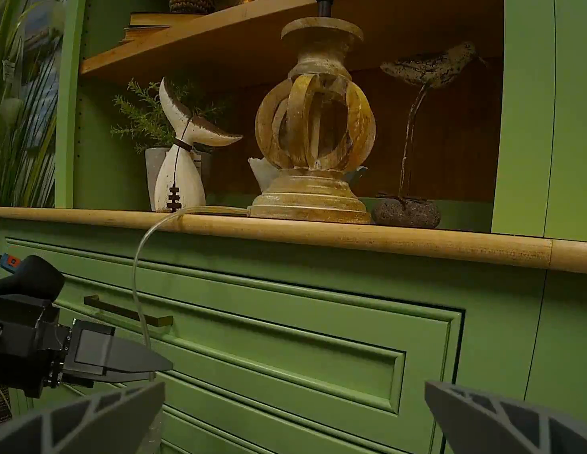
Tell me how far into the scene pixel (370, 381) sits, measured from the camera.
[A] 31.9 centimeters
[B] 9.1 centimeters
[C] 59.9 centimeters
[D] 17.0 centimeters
A
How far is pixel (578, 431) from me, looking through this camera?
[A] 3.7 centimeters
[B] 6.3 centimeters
B
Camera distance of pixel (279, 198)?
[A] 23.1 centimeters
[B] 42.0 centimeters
B
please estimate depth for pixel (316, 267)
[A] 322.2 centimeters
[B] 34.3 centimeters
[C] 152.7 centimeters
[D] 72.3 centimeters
B
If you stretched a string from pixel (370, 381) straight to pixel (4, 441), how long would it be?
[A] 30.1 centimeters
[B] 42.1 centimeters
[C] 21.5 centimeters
A
